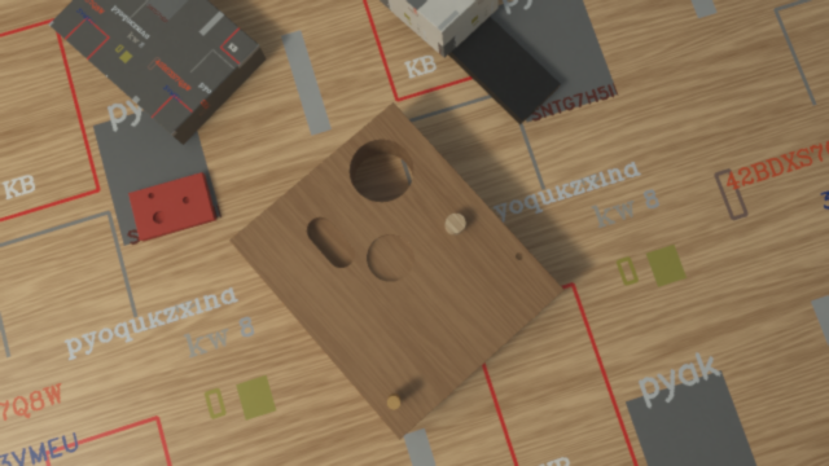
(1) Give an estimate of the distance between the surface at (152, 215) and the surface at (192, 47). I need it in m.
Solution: roughly 0.15 meters
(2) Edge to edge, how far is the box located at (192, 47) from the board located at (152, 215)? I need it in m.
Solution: roughly 0.03 meters
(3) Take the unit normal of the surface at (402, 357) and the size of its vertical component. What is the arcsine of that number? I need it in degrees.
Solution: roughly 90 deg
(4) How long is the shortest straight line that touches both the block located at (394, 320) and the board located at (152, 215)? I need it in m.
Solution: roughly 0.03 meters
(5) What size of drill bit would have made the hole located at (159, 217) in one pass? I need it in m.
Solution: roughly 0.01 meters
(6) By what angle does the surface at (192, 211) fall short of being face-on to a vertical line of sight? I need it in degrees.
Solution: roughly 0 deg
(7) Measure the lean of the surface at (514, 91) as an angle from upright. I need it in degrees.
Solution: roughly 90 deg
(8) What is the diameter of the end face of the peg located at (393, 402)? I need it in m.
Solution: roughly 0.01 meters
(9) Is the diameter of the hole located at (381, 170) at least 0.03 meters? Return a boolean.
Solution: true
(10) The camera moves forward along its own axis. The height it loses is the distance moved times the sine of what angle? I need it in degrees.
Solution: roughly 82 deg
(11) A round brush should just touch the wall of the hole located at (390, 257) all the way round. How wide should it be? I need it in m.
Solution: roughly 0.04 meters
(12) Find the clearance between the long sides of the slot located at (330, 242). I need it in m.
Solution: roughly 0.02 meters
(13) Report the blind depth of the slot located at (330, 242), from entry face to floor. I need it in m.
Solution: roughly 0.01 meters
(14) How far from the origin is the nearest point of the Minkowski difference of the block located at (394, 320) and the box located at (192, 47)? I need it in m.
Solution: roughly 0.10 meters
